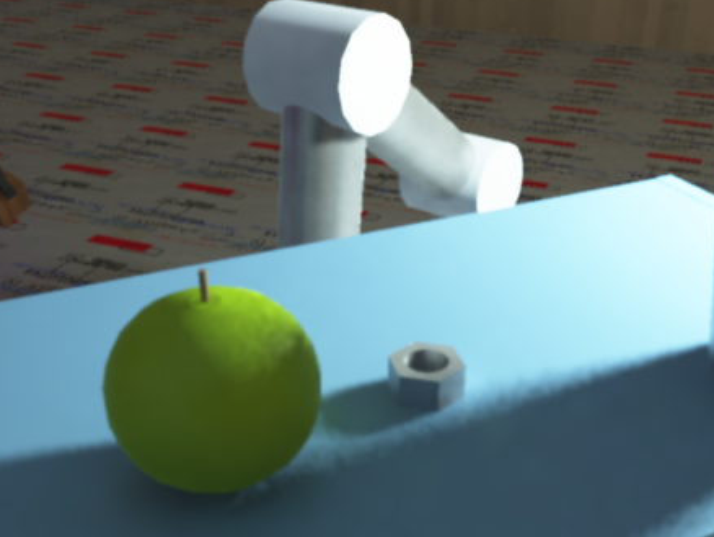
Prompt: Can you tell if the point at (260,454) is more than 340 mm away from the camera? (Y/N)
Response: N

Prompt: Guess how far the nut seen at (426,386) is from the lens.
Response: The depth is 330 mm.

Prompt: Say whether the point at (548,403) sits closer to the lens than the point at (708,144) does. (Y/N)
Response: Y

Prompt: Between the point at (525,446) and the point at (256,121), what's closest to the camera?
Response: Closer: the point at (525,446)

